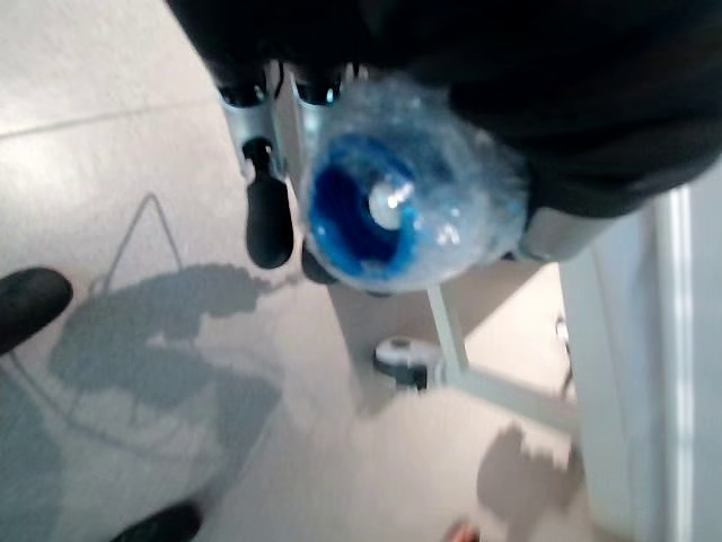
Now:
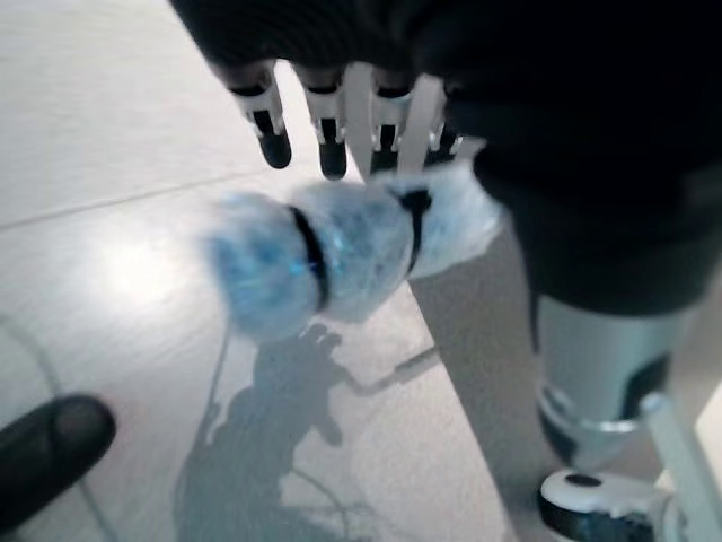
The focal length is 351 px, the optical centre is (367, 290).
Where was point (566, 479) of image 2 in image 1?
[391, 342]
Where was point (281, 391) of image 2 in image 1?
[199, 288]
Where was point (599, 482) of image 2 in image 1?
[408, 343]
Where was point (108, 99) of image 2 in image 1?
[18, 21]
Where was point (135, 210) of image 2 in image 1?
[60, 137]
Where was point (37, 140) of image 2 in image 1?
out of view
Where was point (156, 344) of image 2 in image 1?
[96, 252]
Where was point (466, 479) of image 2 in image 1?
[330, 344]
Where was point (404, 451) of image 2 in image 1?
[289, 327]
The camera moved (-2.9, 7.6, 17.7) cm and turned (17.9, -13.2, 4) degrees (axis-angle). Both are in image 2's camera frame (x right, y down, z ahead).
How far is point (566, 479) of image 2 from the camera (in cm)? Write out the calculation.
Same point in image 1: (391, 342)
Lens distortion: small
With the camera's turn undone = (391, 342) rotated by (-17.9, 13.2, -4) degrees = (491, 465)
Shift in x = 491 − 566 = -75 px
Pixels from centre = 491 − 367 = 124 px
Depth = (focal length × move right − pixels from centre × move ahead) / shift = (351 × (-2.9) − 124 × 17.7) / (-75) = (-1017.9 − 2194.8) / (-75) = -3212.7 / (-75) = 42.8 cm
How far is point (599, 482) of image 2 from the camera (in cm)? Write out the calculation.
Same point in image 1: (408, 343)
Lens distortion: small
With the camera's turn undone = (408, 343) rotated by (-17.9, 13.2, -4) degrees = (512, 466)
Shift in x = 512 − 599 = -87 px
Pixels from centre = 512 − 367 = 145 px
Depth = (focal length × move right − pixels from centre × move ahead) / shift = (351 × (-2.9) − 145 × 17.7) / (-87) = (-1017.9 − 2566.5) / (-87) = -3584.4 / (-87) = 41.2 cm
